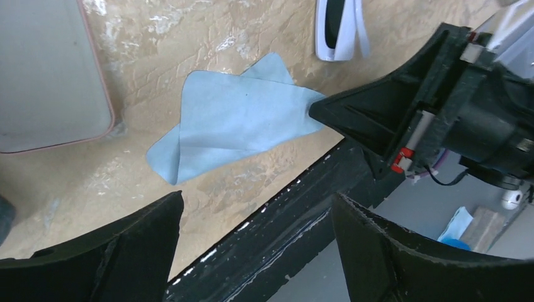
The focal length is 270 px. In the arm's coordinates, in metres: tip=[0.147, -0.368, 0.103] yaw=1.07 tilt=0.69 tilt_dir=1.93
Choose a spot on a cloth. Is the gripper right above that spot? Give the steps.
Cloth: pixel (245, 109)
Where the gripper would land: (207, 149)
Error right in the picture ~ 0.036 m
Error up in the picture ~ 0.031 m
Picture right, in the arm's axes = (cos(yaw), sin(yaw)) = (cos(1.07), sin(1.07)) = (0.480, 0.877)
Picture up, in the arm's axes = (-sin(yaw), cos(yaw)) = (-0.877, 0.480)
Move = error right * picture right + error up * picture up = 0.036 * (0.480, 0.877) + 0.031 * (-0.877, 0.480) = (-0.010, 0.046) m
Goal = tip + move = (0.147, -0.368) + (-0.010, 0.046) = (0.137, -0.322) m
Distance to move = sqrt((-0.010)**2 + 0.046**2) = 0.047 m
Lined up (within 0.02 m)? 0.047 >= 0.02, so no
